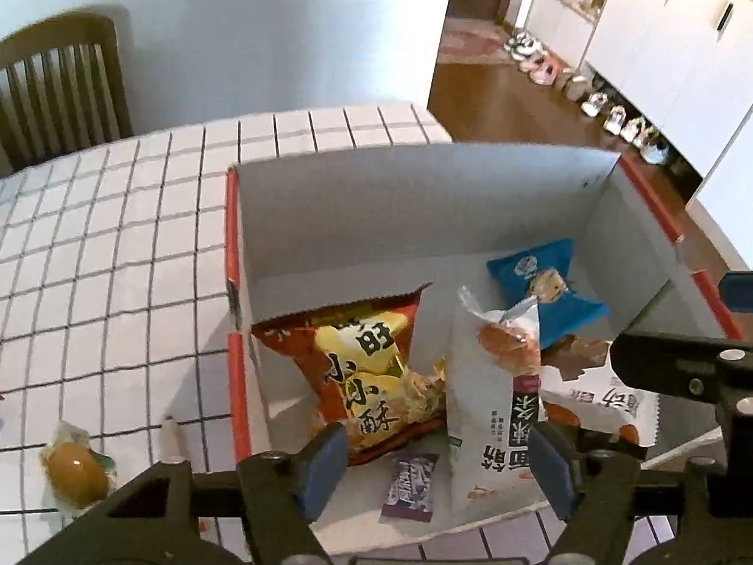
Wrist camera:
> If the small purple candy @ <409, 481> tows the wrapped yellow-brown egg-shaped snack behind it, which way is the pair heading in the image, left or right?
right
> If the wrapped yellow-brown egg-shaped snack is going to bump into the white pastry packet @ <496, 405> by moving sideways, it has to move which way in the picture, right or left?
right
